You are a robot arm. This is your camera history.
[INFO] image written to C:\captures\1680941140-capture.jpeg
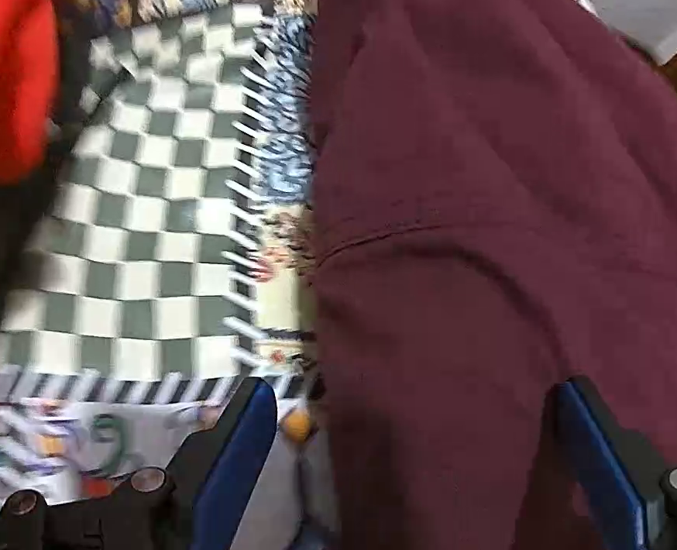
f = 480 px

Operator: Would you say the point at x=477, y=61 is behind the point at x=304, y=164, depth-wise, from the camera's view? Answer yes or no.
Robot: no
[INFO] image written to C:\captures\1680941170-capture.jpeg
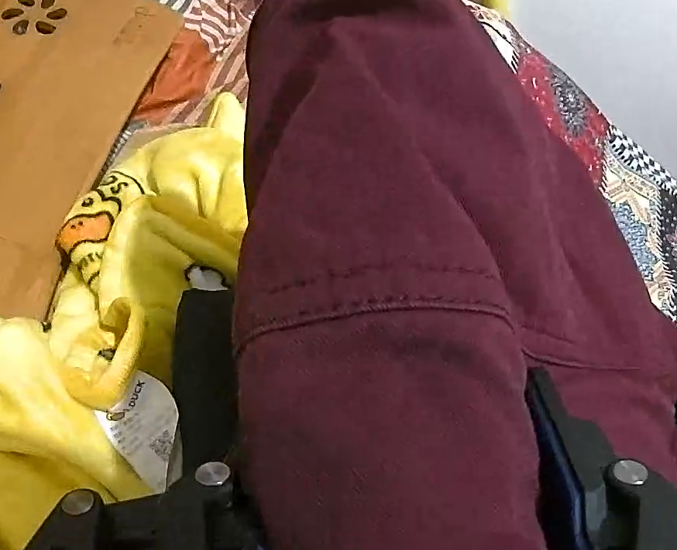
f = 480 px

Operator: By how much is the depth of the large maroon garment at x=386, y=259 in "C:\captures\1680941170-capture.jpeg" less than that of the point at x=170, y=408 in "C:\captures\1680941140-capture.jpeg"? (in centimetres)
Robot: 5.7 centimetres
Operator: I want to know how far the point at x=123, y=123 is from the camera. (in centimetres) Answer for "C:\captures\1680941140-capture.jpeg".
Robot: 18.1 centimetres
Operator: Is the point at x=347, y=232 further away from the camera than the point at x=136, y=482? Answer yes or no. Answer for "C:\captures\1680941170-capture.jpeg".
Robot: no
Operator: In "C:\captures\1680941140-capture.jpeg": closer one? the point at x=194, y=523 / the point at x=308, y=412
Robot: the point at x=194, y=523
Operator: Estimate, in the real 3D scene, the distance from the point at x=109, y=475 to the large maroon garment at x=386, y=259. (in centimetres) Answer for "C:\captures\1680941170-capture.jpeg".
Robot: 20.0 centimetres
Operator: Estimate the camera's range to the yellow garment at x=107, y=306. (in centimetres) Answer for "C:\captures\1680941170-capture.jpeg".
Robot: 26.1 centimetres
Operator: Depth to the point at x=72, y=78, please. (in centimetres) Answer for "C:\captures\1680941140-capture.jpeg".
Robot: 17.8 centimetres
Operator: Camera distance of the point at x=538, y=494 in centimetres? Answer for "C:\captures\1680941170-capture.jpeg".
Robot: 7.8 centimetres
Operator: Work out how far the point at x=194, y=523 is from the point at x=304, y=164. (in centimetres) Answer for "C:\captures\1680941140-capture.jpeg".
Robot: 15.2 centimetres
